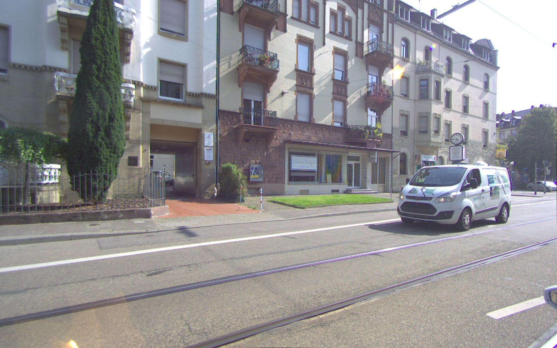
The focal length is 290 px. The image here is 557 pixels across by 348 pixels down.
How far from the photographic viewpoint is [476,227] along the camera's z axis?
870 centimetres

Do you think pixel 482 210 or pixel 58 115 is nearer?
pixel 482 210

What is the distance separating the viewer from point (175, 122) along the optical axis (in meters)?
15.6

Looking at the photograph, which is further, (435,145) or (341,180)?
(435,145)

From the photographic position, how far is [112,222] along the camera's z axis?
332 inches

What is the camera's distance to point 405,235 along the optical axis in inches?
288

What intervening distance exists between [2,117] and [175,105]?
718 cm

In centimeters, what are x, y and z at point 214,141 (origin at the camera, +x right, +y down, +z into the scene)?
(-394, -196, 1699)

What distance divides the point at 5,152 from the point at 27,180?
333 centimetres

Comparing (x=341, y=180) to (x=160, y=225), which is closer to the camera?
(x=160, y=225)

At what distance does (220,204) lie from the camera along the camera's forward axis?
1327 cm

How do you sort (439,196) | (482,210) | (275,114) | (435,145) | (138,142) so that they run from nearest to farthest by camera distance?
(439,196), (482,210), (138,142), (275,114), (435,145)

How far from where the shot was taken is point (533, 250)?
19.5 ft

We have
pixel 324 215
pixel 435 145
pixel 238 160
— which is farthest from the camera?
pixel 435 145

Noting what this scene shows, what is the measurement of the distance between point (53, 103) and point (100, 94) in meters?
5.54

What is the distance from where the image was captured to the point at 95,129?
30.0 feet

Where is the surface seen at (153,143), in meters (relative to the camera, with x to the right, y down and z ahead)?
(-8.44, -2.08, 18.90)

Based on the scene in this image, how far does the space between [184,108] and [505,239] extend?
14886mm

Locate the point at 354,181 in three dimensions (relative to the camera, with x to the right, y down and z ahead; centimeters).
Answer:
(645, 43, 2511)

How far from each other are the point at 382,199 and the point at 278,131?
7.92 meters

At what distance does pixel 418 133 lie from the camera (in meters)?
27.5

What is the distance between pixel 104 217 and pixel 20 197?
12.2 feet

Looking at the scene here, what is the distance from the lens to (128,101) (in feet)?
44.5
